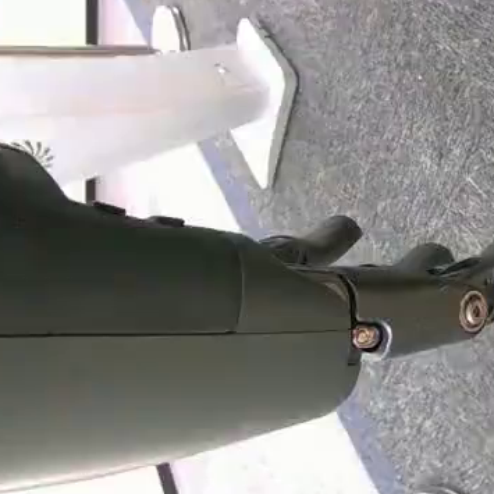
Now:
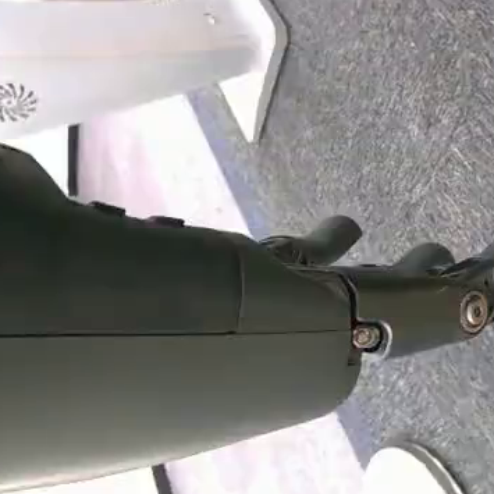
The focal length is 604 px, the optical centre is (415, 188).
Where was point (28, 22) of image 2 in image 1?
[43, 84]
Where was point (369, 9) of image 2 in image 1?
[375, 47]
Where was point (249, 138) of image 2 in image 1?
[263, 184]
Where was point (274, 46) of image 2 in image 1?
[284, 93]
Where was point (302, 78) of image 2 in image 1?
[313, 121]
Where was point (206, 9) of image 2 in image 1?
[216, 60]
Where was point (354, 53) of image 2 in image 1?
[362, 92]
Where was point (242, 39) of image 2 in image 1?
[252, 87]
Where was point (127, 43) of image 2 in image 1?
[139, 96]
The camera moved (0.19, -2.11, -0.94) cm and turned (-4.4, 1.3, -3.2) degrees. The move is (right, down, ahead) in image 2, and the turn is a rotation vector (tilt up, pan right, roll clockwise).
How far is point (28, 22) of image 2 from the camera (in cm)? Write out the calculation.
In image 1: (43, 84)
Lens distortion: too large to triangulate
Depth by eye ≈ 115.2 cm
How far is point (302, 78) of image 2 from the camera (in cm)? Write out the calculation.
In image 1: (313, 121)
Lens distortion: small
With the camera's turn undone = (313, 121) rotated by (4.4, -1.3, 3.2) degrees = (303, 67)
Shift in y = 67 − 78 = -11 px
Pixels from centre = 67 − 188 = -121 px
Depth = (focal length × move down − pixels from centre × move ahead) / shift = (604 × (-2.11) − (-121) × (-0.94)) / (-11) = (-1274.44 − 113.74) / (-11) = -1388.18 / (-11) = 126.2 cm
